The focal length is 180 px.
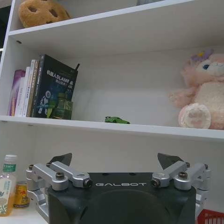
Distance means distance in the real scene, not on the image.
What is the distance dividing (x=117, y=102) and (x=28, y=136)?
447mm

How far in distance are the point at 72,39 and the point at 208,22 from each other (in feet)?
1.52

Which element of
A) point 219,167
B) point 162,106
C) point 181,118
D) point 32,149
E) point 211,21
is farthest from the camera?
point 32,149

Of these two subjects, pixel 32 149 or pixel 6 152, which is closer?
pixel 6 152

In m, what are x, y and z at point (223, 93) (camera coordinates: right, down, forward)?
(0.301, -0.051, 0.503)

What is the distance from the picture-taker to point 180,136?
48.5cm

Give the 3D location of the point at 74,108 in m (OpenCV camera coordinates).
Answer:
(-0.174, -0.018, 0.826)

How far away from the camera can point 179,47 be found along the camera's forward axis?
2.253ft

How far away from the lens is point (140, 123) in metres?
0.70

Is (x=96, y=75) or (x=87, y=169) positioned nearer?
(x=87, y=169)

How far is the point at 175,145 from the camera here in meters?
0.65

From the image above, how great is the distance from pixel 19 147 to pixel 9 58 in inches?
14.97

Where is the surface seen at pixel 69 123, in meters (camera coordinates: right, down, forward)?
(-0.126, 0.032, 0.538)

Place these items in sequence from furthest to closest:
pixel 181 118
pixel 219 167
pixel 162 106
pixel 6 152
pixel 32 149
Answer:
pixel 32 149 > pixel 6 152 > pixel 162 106 > pixel 219 167 > pixel 181 118

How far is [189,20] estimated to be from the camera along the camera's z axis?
54.0 cm

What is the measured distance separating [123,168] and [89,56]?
1.664 feet

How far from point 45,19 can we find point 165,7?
47.6 centimetres

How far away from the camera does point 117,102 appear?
2.452 feet

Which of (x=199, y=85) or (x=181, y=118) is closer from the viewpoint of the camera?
(x=181, y=118)

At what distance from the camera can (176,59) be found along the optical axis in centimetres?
69.2

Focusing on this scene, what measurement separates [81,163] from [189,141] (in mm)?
430

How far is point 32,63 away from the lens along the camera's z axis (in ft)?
2.34

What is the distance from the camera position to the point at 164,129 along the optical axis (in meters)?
0.44
